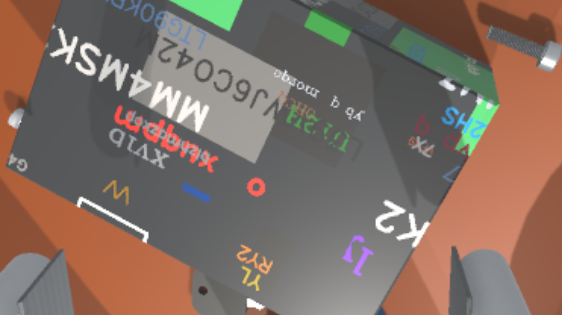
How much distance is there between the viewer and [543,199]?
0.740 ft

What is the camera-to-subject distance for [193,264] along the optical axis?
0.203m

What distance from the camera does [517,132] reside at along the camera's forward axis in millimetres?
221

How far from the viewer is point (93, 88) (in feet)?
0.635

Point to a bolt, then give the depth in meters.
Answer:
[529, 47], 0.205 meters

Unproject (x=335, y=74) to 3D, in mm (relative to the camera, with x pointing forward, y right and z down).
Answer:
(173, 14, -22)

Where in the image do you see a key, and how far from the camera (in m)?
[218, 299], 0.269 m

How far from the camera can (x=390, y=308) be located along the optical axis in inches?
10.01

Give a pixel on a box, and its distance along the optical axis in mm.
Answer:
[247,115], 184 mm

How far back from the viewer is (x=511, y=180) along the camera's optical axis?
0.743ft

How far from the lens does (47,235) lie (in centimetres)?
28.5

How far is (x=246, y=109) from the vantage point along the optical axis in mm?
183
